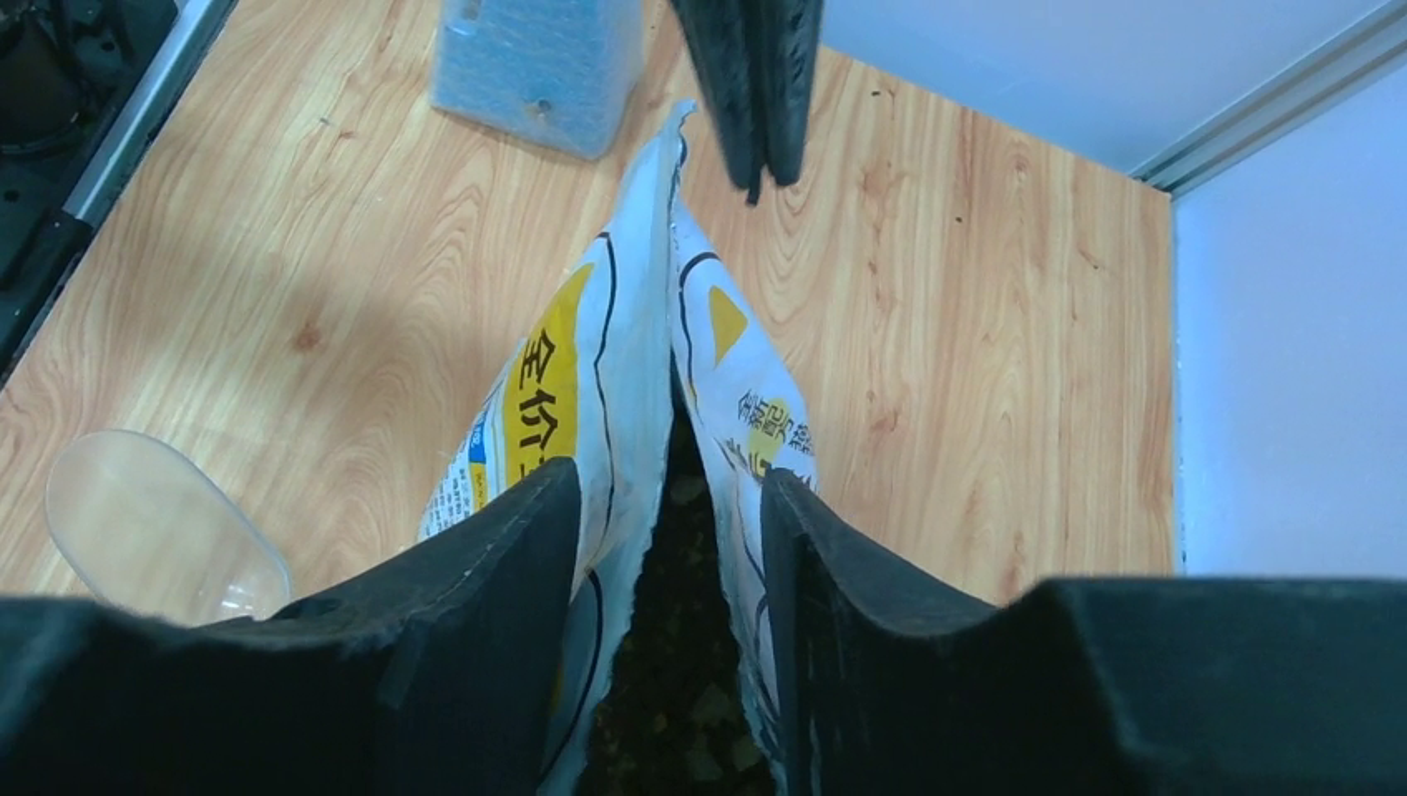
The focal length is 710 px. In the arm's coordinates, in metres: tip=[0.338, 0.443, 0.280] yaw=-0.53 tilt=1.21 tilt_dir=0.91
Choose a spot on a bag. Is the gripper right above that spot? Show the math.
Bag: at (578, 405)
Going straight down, the gripper lands at: (530, 569)
Error right in the image ≈ -0.017 m (measured in the arm's xy plane; from this camera angle, the point appears right of the landing spot)
Error up in the image ≈ 0.019 m
Image right, in the arm's axes = (cos(yaw), sin(yaw)) = (cos(-0.53), sin(-0.53)) = (0.863, -0.506)
Image up, in the arm's axes = (-sin(yaw), cos(yaw)) = (0.506, 0.863)
Move = error right · image right + error up · image up = -0.017 · (0.863, -0.506) + 0.019 · (0.506, 0.863) = (-0.005, 0.025) m
New position = tip + move = (0.338, 0.443) + (-0.005, 0.025) = (0.333, 0.468) m
Length of the move = √((-0.005)² + 0.025²) = 0.025 m
Lined up (within 0.02 m)? 0.025 ≥ 0.02, so no
